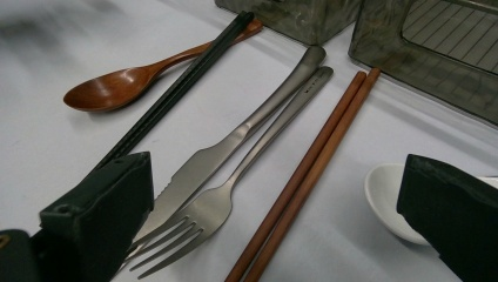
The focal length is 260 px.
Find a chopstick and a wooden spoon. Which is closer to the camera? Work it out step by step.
Chopstick: pixel (284, 210), depth ≈ 14.0 cm
Wooden spoon: pixel (102, 94), depth ≈ 20.7 cm
Compare the depths: 14.0 < 20.7
Closer: chopstick
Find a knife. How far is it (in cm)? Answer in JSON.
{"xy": [206, 161], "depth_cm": 16.6}
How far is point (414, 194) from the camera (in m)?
0.08
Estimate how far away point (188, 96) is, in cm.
20.8
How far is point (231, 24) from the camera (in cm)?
24.4
